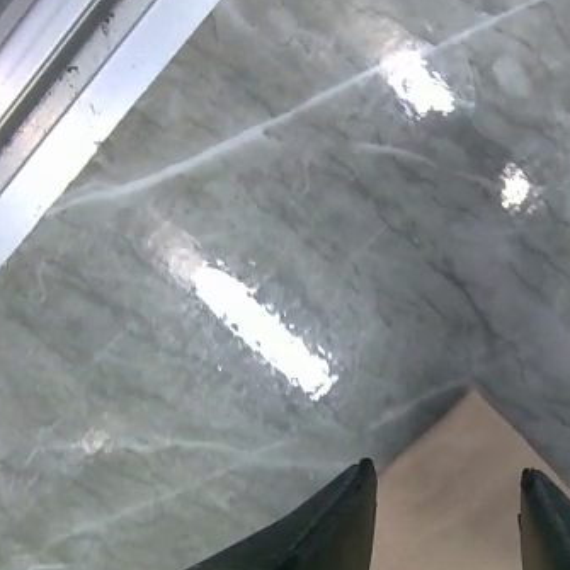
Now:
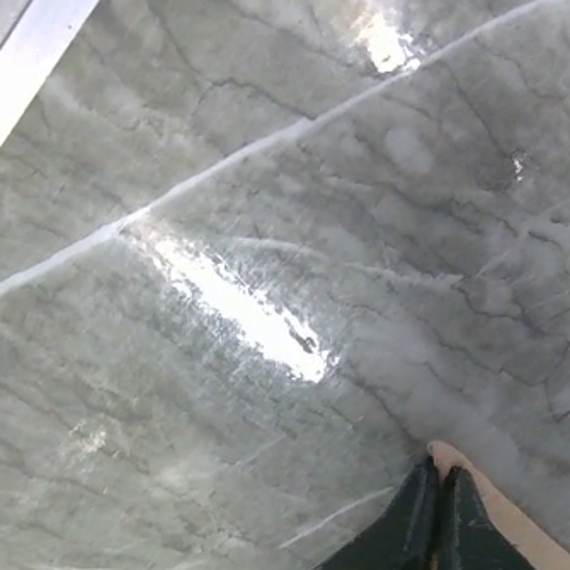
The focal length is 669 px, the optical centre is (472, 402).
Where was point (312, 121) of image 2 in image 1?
[434, 46]
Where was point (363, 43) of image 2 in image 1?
out of view
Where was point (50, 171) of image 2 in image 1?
[213, 77]
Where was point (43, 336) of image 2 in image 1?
[186, 221]
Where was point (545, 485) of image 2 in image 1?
out of view
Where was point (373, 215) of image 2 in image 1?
[477, 130]
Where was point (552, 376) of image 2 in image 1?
out of view
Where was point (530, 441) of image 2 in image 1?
out of view
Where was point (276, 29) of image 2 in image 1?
out of view
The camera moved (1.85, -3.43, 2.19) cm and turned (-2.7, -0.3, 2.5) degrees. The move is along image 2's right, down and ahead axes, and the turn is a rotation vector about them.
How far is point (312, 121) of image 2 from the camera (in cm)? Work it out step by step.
Same point in image 1: (434, 46)
Lens distortion: small
Corrected for the turn = (434, 46) rotated by (2.7, 0.3, -2.5) degrees = (420, 7)
Parallax in y = 7 - 121 = -114 px
Pixels from centre = 7 - 402 = -395 px
Depth = (focal length * move down - pixels from centre * move ahead) / parallax = (669 * (-3.43) - (-395) * 2.19) / (-114) = (-2294.67 - (-865.05)) / (-114) = -1429.62 / (-114) = 12.5 cm
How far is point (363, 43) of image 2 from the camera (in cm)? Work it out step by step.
Same point in image 1: out of view, so can't triangulate
Estimated depth: about 11.9 cm
